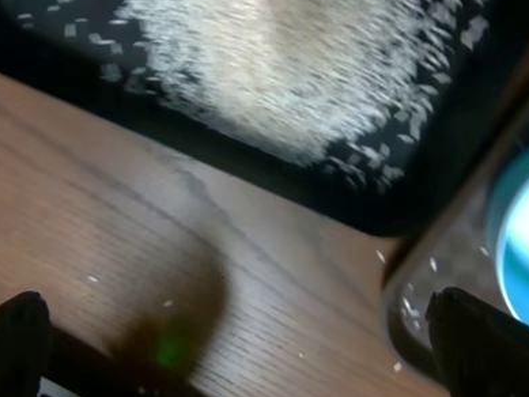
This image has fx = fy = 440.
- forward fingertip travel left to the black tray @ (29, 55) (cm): 18.5
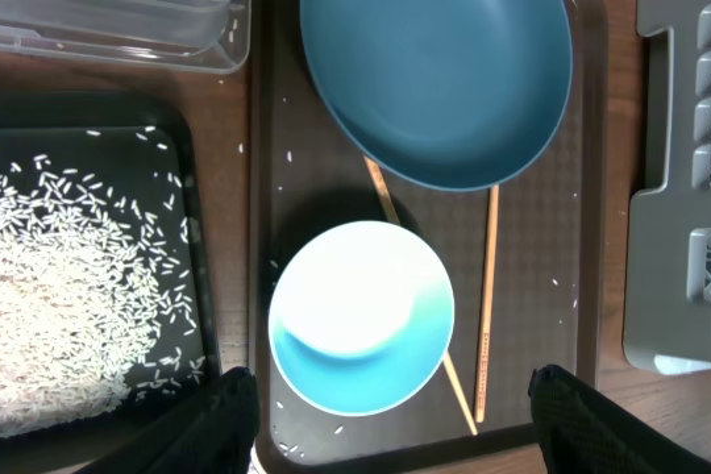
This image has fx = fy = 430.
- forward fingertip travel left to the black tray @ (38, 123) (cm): 16.5
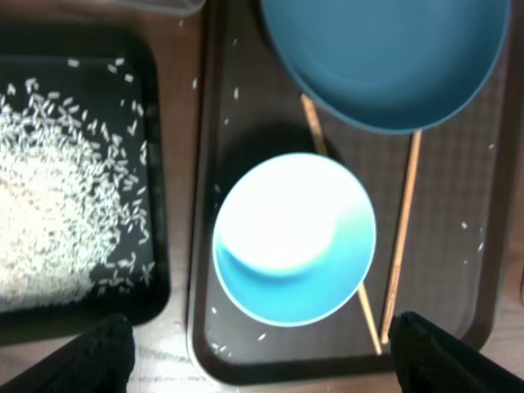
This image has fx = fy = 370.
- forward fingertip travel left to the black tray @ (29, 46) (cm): 18.1
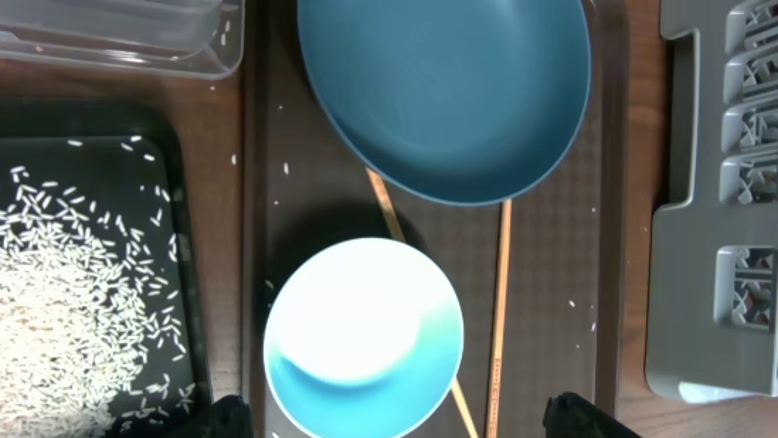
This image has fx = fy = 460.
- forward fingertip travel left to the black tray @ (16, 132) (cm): 16.5
